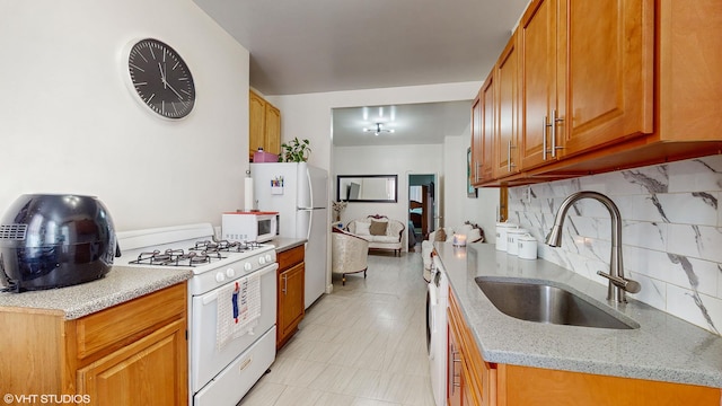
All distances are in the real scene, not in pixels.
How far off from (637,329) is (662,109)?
65 centimetres

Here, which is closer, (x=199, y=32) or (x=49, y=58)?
(x=49, y=58)

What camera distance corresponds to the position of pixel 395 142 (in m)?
6.84

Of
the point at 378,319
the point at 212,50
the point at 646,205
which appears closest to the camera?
the point at 646,205

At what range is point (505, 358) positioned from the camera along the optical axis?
75 cm

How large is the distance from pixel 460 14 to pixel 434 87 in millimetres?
1339

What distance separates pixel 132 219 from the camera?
1.73 meters

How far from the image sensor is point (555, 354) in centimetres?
74

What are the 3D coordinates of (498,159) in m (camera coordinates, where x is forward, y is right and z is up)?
(1.85, 0.85, 0.27)

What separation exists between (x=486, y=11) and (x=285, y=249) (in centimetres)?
241

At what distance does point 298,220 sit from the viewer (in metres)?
3.02

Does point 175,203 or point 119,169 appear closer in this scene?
point 119,169

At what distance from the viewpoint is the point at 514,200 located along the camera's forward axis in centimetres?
254

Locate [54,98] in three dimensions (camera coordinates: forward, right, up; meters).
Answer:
(1.38, -1.41, 0.48)

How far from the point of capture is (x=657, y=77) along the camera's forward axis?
2.12 feet

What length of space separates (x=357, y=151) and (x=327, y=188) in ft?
12.3

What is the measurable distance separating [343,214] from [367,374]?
5.30 metres

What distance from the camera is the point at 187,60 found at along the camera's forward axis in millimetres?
2156

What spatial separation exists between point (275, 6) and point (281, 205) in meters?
1.71

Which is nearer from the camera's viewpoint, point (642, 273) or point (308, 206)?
point (642, 273)

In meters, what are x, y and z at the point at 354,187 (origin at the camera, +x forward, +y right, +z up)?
(7.29, -0.15, 0.37)

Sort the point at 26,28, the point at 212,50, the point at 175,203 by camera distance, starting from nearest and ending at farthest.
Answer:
1. the point at 26,28
2. the point at 175,203
3. the point at 212,50

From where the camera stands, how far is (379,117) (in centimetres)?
488
